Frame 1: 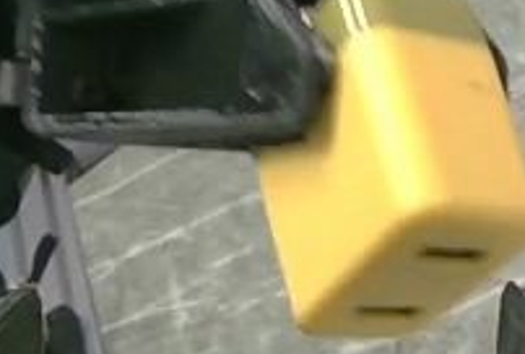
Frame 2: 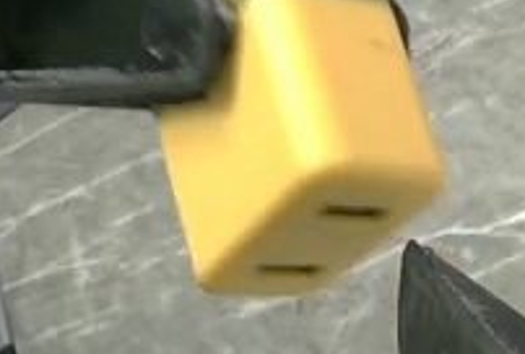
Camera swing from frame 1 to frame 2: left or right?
right
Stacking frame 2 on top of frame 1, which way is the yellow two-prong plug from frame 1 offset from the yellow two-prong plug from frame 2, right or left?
right
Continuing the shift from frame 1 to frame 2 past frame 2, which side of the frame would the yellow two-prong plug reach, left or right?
left
